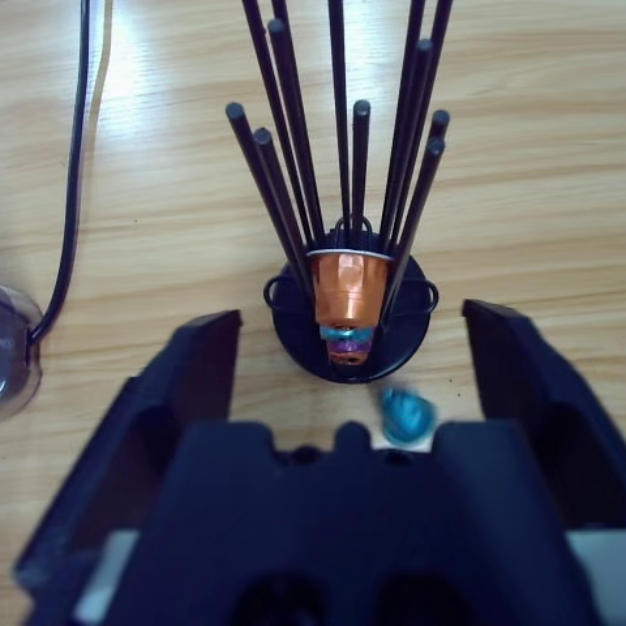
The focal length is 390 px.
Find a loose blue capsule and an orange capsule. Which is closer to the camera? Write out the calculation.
Loose blue capsule: pixel (404, 415), depth ≈ 24.5 cm
Orange capsule: pixel (352, 288), depth ≈ 13.9 cm
Comparison: 13.9 < 24.5
Closer: orange capsule
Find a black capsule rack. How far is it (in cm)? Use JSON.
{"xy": [408, 331], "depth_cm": 26.5}
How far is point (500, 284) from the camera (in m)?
0.278
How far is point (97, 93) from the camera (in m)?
0.311
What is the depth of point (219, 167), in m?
0.298
